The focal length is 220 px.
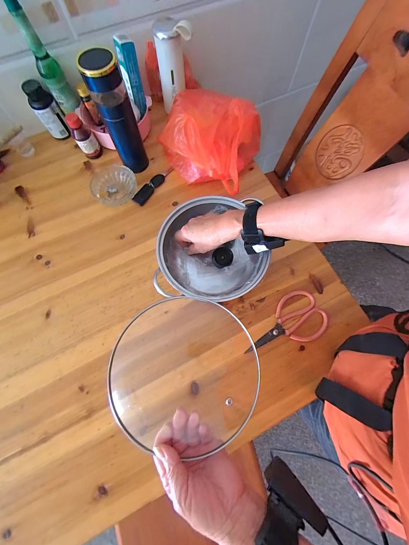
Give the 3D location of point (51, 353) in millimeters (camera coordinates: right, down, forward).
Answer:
(-303, 161, 430)

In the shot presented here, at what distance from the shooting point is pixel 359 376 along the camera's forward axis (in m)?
0.324

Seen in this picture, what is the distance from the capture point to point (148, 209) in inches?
20.61

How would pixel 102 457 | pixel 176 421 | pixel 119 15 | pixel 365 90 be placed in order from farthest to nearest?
pixel 365 90
pixel 119 15
pixel 102 457
pixel 176 421

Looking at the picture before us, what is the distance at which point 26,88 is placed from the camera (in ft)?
1.566

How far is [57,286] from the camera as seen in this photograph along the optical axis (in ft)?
1.530

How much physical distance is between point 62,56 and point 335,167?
76.8 centimetres

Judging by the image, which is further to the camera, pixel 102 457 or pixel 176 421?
pixel 102 457

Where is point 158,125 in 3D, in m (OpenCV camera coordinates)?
(-0.127, -0.403, 0.594)

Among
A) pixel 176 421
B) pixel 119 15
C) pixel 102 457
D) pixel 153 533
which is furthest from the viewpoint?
pixel 153 533

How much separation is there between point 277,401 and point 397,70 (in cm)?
77.9

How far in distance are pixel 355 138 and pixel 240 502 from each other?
0.844 meters

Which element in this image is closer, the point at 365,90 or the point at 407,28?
the point at 407,28

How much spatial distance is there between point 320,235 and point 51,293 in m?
0.519

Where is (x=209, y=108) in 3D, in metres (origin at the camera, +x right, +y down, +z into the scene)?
(0.012, -0.382, 0.506)

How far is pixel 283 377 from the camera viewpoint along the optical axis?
0.418m

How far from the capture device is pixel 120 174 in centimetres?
53.9

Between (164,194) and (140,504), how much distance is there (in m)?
0.598

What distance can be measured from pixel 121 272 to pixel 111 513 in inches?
16.21

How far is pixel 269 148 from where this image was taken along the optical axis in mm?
1193

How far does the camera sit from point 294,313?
44.2cm

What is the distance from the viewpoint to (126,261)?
0.487m

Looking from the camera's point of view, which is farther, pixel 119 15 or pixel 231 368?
pixel 119 15
